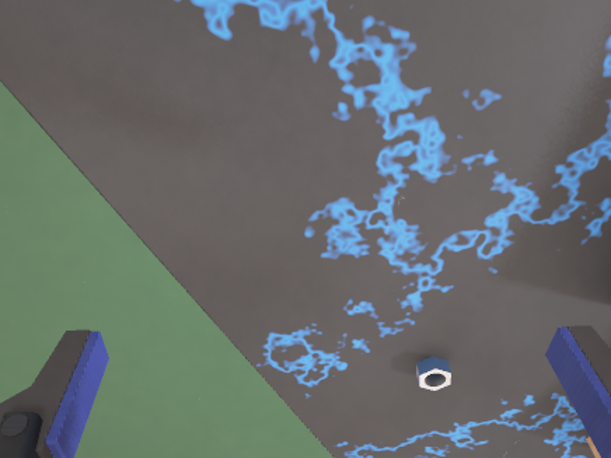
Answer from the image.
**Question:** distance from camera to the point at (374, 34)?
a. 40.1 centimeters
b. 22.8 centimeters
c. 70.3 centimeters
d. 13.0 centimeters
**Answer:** d.

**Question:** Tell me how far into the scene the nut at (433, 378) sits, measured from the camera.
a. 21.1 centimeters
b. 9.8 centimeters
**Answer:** a.

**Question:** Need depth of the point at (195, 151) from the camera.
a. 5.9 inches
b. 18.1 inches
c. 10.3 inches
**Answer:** a.

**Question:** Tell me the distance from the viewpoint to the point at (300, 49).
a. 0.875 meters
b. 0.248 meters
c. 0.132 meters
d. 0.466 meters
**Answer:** c.

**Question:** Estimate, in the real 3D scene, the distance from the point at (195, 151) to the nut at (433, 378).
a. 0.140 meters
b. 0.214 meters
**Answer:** a.

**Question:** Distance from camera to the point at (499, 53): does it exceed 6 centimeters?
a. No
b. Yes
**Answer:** b.

